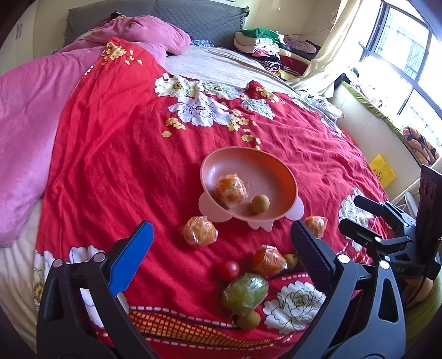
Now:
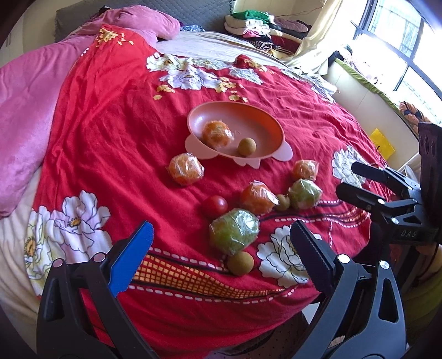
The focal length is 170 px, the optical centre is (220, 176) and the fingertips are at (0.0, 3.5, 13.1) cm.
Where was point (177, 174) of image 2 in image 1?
[192, 241]
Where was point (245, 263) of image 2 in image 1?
[253, 322]
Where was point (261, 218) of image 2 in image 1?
[269, 278]
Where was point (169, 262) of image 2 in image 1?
[184, 322]
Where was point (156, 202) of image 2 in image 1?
[170, 267]
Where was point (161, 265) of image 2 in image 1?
[177, 324]
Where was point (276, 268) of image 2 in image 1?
[279, 320]
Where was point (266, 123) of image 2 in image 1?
[280, 174]
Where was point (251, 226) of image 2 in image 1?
[261, 291]
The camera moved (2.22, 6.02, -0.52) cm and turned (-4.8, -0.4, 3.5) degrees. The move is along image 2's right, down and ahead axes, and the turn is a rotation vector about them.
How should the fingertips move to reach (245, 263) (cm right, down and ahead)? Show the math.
Match in image 1: (253, 322)
Lens distortion: too large to triangulate
Depth by eye ≈ 15.2 cm
Right of the camera ≈ 2.5 cm
Down from the camera ≈ 8.6 cm
Offset = (right, down, depth) - fingertips = (2.5, 8.6, 15.2) - (0.0, 3.5, 13.1) = (2.5, 5.1, 2.1) cm
Would the fingertips close on that exact spot? no
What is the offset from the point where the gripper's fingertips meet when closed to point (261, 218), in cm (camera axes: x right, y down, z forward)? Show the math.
Match in image 1: (269, 278)
Lens distortion: too large to triangulate
Depth by eye ≈ 20.2 cm
Right of the camera ≈ 5.0 cm
Down from the camera ≈ 5.2 cm
Offset = (right, down, depth) - fingertips = (5.0, 5.2, 20.2) - (0.0, 3.5, 13.1) = (5.0, 1.7, 7.1) cm
Would the fingertips close on that exact spot? no
